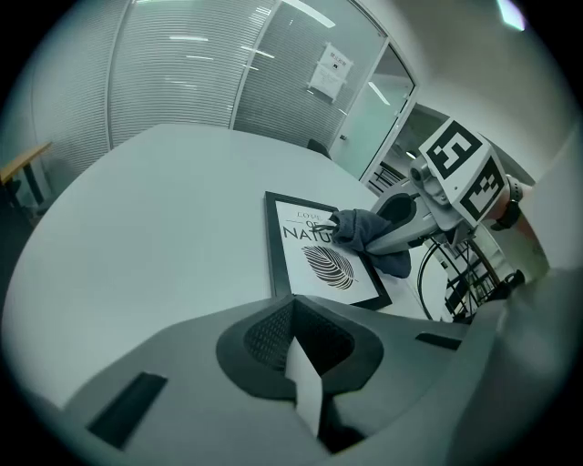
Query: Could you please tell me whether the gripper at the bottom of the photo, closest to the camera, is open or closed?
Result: I can't tell for certain, because its fingertips aren't clearly visible.
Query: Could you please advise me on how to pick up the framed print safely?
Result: Hold it gently by the edges of its frame and avoid pressing on the front.
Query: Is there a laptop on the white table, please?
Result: No, there is no laptop to be seen on the table.
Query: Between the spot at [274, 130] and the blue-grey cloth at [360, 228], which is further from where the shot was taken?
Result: the spot at [274, 130]
